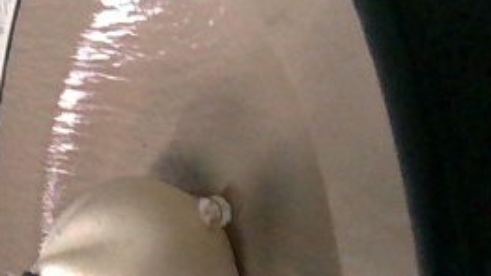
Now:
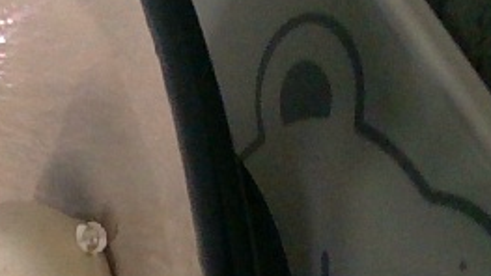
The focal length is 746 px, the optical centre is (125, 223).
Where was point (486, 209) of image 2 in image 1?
out of view
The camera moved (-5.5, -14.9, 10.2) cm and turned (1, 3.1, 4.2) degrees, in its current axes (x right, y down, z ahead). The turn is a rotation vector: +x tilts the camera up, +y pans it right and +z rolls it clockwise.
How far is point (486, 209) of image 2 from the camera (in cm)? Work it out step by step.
Match in image 1: out of view, so can't triangulate
Depth by eye ≈ 11.0 cm
